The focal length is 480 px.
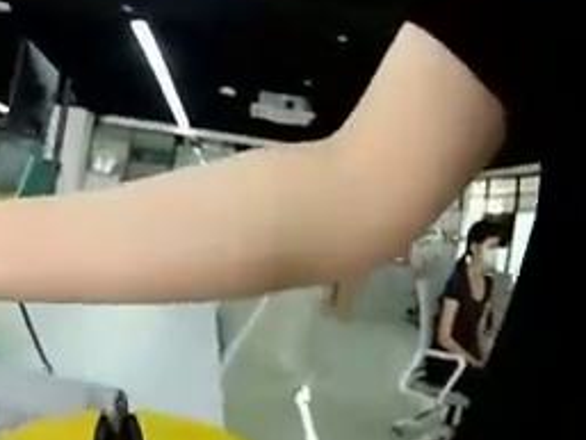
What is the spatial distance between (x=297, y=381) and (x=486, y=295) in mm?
1421

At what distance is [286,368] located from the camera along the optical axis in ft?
11.29

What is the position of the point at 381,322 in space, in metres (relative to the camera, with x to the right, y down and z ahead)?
(1.080, 1.167, 5.500)

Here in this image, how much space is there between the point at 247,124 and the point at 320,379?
3.02 meters

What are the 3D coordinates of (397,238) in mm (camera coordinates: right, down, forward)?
(62, 11, 278)

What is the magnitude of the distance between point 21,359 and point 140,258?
2.038ft

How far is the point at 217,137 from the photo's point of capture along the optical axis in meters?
5.22

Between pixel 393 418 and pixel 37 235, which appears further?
pixel 393 418

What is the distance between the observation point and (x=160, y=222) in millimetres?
242

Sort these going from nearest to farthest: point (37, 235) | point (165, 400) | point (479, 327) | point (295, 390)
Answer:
point (37, 235) < point (165, 400) < point (479, 327) < point (295, 390)

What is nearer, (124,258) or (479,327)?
(124,258)

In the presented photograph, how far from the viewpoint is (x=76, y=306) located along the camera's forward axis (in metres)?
1.11

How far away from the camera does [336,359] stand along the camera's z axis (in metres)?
3.85

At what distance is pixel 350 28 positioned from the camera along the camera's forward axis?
373.9 centimetres

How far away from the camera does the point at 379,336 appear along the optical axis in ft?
16.02

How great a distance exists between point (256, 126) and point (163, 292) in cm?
516.7

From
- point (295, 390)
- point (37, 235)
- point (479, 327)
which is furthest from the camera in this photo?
point (295, 390)

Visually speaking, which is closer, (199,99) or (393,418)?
(393,418)

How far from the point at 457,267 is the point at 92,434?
2.54 metres

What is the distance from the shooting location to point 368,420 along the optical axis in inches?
105.76

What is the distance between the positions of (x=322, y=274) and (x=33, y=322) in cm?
84.8

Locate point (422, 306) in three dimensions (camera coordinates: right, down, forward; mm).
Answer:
(690, 436, 2413)

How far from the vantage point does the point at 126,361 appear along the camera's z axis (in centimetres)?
83.1
